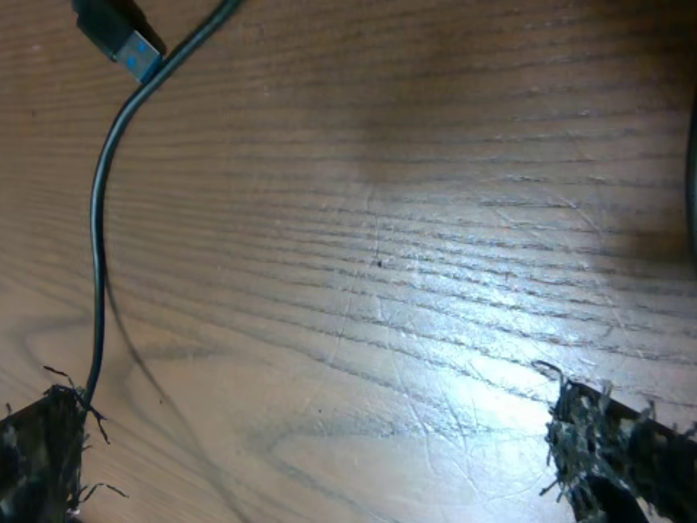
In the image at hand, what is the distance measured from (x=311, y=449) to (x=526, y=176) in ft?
0.438

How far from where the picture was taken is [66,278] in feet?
0.754

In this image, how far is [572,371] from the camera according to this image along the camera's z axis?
0.130 meters

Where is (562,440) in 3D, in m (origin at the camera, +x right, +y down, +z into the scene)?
(0.039, 0.033, 0.090)

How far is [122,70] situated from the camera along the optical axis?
0.163m

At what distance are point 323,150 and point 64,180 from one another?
0.136m

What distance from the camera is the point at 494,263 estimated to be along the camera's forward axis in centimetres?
12.9

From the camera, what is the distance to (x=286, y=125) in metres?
0.142

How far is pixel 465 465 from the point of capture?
0.517 ft

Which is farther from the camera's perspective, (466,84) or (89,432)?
(89,432)

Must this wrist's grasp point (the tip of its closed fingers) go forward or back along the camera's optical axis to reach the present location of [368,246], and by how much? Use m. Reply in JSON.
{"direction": "forward", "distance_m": 0.050}

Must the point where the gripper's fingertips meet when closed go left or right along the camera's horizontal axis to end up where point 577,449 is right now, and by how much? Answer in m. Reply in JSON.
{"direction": "right", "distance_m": 0.048}

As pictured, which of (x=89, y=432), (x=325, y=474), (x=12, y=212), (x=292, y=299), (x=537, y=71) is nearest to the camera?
(x=537, y=71)

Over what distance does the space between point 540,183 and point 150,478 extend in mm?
262

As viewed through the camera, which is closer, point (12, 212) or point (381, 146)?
point (381, 146)

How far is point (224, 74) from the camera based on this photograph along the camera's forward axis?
145 mm

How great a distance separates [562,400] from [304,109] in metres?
0.099

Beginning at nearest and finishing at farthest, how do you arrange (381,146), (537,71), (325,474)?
(537,71), (381,146), (325,474)

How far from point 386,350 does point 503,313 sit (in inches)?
1.58

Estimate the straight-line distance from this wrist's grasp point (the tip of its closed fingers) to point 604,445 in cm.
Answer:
5.2

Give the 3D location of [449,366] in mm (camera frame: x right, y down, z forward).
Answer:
(30, 32, 147)

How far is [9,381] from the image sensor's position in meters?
0.312

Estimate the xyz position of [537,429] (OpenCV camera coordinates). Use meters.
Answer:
(0.054, 0.048, 0.141)

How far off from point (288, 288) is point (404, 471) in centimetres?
7.8

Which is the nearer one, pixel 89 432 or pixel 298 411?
pixel 298 411

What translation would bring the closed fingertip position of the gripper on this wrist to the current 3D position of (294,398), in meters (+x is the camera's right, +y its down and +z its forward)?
(-0.013, 0.019, 0.089)

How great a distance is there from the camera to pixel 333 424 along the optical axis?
0.179 meters
